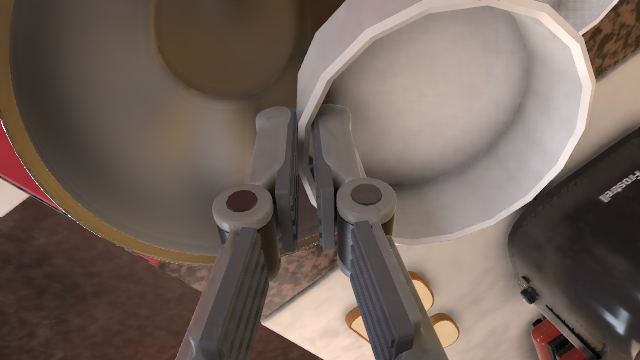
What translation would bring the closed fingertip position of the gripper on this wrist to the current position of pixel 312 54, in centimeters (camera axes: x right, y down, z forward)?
(0.2, -3.6, 0.4)

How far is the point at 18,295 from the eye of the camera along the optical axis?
1424mm

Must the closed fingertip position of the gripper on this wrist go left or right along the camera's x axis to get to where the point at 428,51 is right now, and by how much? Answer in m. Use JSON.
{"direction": "right", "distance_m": 0.044}

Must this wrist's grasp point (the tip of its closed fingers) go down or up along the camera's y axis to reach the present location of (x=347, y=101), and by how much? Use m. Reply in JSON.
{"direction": "up", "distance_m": 0.024}

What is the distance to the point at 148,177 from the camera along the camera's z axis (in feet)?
0.730

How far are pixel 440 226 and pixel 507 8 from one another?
0.293 ft

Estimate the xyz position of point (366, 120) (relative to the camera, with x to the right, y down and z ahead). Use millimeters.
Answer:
(19, -24, 166)

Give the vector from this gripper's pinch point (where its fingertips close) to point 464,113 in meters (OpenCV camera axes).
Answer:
(0.064, -0.020, 0.033)

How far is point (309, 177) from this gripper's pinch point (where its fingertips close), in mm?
8

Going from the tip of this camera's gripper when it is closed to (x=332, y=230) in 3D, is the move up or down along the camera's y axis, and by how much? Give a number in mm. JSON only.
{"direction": "down", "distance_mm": 21}

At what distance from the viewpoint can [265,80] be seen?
268mm

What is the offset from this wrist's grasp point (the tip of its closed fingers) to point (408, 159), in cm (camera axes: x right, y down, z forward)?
(4.4, -0.2, 4.5)

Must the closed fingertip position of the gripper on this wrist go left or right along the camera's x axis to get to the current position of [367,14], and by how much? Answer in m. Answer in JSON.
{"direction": "right", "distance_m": 0.019}

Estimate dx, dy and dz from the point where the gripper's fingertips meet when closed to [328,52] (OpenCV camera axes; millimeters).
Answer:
(7, -32, -12)

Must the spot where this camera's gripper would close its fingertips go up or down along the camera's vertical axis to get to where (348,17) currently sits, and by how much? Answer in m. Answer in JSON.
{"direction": "up", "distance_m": 0.044}

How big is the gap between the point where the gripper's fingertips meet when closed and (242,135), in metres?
0.139

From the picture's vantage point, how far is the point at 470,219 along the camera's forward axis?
16.9 centimetres

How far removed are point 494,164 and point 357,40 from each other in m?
0.095

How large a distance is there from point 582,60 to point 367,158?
85 mm

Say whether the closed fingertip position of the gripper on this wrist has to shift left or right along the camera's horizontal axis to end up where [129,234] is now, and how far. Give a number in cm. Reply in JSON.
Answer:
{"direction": "left", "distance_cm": 8.3}
